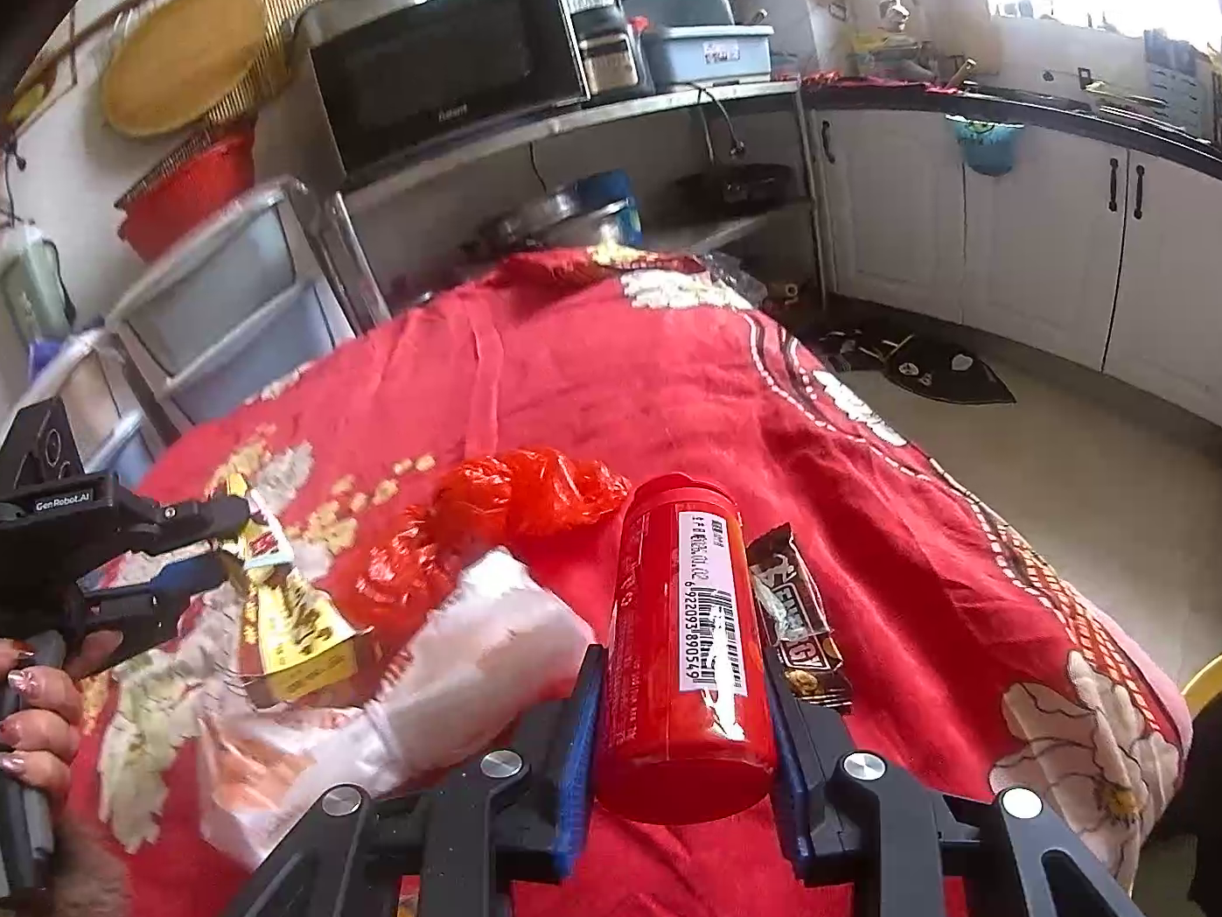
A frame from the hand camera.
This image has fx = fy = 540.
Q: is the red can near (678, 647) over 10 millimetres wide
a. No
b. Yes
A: b.
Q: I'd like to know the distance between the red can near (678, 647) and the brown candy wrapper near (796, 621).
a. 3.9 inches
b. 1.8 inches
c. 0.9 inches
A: a.
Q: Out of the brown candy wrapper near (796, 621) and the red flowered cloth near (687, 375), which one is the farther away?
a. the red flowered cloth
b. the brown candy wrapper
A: a.
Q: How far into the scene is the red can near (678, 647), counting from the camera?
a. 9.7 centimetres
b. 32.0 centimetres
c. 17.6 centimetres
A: a.
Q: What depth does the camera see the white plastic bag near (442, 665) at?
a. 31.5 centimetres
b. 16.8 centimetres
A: b.
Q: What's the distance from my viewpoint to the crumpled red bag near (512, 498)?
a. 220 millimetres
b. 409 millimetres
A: a.
